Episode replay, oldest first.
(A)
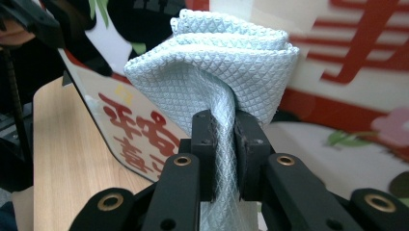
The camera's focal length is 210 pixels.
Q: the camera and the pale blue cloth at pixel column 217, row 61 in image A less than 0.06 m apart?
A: nope
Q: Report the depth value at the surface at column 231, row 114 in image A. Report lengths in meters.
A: 0.092 m
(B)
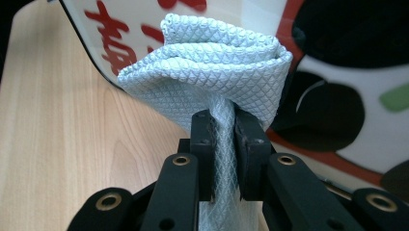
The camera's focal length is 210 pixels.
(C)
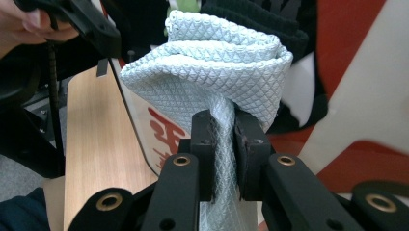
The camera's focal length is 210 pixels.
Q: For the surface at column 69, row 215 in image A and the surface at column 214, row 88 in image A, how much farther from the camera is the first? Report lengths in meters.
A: 0.170 m
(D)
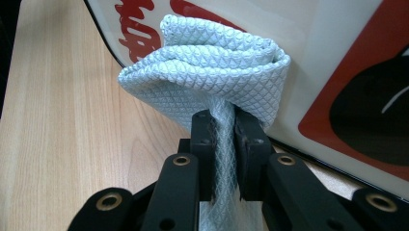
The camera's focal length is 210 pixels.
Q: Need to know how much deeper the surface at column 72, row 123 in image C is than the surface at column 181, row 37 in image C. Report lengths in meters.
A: 0.264 m
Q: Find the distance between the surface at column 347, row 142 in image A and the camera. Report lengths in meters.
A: 0.093 m
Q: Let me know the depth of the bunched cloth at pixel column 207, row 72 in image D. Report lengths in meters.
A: 0.079 m
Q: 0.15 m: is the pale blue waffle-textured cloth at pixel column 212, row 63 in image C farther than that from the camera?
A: nope
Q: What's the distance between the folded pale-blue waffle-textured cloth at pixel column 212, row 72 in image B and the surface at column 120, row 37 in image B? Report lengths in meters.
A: 0.079 m
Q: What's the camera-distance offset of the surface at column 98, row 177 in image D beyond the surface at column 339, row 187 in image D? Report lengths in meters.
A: 0.039 m
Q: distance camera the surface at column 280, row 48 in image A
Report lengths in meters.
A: 0.072 m
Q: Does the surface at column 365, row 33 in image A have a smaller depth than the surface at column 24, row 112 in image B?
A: yep
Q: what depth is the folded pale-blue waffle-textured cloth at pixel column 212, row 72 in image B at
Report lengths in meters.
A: 0.081 m
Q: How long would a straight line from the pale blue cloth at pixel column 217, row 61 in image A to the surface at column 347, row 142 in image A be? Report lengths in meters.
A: 0.069 m
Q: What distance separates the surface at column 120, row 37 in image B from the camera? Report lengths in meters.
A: 0.128 m
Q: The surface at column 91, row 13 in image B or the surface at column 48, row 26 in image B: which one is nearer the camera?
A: the surface at column 91, row 13 in image B
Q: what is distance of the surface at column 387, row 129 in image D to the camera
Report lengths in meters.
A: 0.066 m
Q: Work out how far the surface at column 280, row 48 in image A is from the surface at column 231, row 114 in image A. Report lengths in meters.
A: 0.033 m
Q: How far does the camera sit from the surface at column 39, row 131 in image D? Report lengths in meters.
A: 0.171 m
